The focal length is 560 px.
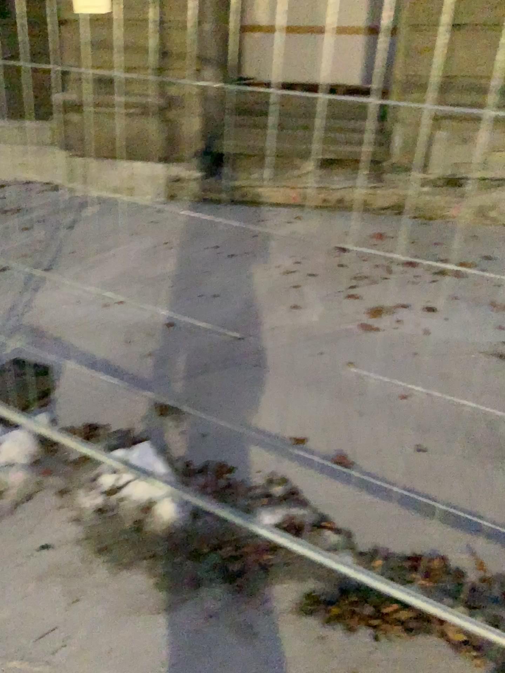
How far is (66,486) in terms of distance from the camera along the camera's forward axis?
2.08 m

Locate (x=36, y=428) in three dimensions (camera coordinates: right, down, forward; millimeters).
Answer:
(-820, 380, 2123)

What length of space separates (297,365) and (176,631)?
1.72m

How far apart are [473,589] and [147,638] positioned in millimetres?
1017

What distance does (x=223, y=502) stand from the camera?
2012 millimetres

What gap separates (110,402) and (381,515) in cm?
135

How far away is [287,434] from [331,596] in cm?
86

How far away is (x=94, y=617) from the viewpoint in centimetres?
159

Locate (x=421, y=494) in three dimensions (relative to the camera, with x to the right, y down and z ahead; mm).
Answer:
(660, 643, 2164)

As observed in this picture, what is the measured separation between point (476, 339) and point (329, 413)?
4.46 feet

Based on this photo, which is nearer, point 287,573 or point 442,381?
point 287,573

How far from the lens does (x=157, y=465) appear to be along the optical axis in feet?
7.14

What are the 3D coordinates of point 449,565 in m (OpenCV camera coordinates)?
(0.66, 0.79, 1.85)

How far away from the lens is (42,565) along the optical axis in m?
1.75

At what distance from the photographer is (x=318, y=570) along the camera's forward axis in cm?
179

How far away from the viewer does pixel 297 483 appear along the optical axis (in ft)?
7.15

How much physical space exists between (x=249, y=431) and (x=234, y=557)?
2.39ft

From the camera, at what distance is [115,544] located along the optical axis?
1836 millimetres

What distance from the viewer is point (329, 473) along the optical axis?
2.25 meters
